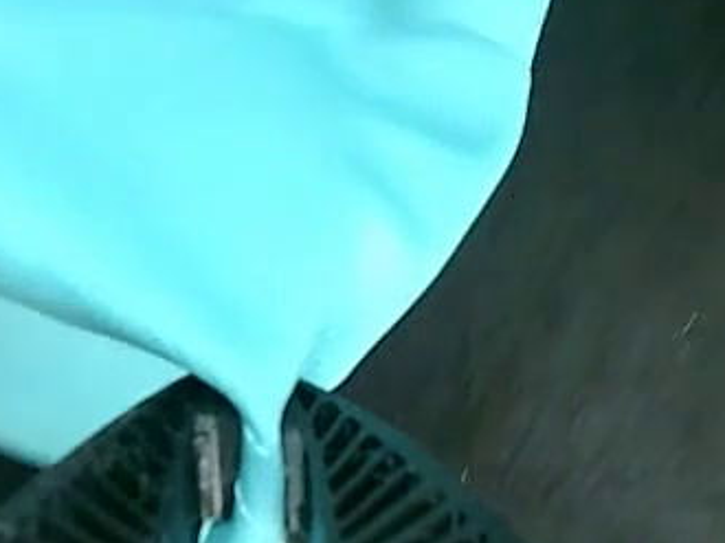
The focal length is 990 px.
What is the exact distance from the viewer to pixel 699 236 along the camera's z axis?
0.743 feet

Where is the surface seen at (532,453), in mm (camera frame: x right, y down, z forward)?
(41, 44, 241)

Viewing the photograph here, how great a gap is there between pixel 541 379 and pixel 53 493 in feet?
0.499

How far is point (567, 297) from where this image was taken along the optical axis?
0.754 ft

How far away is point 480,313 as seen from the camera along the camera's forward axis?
230mm

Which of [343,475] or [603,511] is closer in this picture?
[343,475]

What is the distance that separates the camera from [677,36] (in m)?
0.213

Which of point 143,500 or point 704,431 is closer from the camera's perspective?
point 143,500

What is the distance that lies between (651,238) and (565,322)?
1.06 inches

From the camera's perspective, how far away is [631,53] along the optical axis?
0.214 m

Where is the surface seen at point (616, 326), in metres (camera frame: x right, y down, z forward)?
(0.059, 0.013, 0.232)

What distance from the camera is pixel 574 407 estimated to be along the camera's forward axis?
0.778 feet

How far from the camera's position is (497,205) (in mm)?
223

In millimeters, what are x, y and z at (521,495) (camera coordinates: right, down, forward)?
(39, 55, 244)

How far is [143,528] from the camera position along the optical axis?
10.0 cm

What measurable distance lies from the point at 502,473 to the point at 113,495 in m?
0.153

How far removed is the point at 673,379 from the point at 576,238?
0.042 meters

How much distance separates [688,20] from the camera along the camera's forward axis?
212 mm

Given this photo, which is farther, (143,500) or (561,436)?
(561,436)

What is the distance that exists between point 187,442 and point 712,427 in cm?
16.2

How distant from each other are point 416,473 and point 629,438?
0.143 metres
